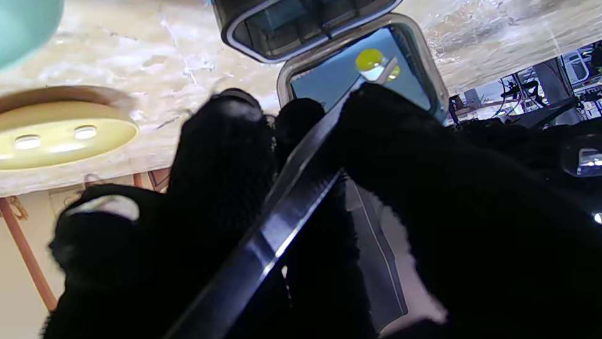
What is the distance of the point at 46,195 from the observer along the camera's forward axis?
0.41 m

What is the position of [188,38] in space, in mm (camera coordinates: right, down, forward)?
(-56, -66, 162)

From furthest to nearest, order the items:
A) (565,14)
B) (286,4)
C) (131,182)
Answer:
(131,182), (565,14), (286,4)

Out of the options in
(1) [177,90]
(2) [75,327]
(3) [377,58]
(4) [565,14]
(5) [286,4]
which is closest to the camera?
(2) [75,327]

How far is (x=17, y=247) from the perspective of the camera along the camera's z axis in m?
0.38

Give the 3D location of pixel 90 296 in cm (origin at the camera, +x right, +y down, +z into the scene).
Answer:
(-4.0, 2.4, 6.1)

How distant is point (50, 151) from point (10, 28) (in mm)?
153

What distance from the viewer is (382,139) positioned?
0.259 ft

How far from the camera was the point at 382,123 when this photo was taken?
0.266ft

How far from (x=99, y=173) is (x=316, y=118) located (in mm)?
421

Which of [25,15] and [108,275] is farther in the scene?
[25,15]

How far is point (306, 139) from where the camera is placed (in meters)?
0.10

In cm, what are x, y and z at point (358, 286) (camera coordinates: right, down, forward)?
(1.7, 3.6, 10.9)

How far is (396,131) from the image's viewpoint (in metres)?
0.08

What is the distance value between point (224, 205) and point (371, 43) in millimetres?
128

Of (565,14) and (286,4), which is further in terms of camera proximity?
(565,14)

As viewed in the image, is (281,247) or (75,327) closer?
(75,327)

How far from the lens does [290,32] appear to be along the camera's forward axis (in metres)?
0.16

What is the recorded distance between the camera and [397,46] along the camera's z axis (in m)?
0.17

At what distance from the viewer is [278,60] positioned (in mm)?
170

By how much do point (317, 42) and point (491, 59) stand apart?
41.7 centimetres

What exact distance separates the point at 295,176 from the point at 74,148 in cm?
20.5
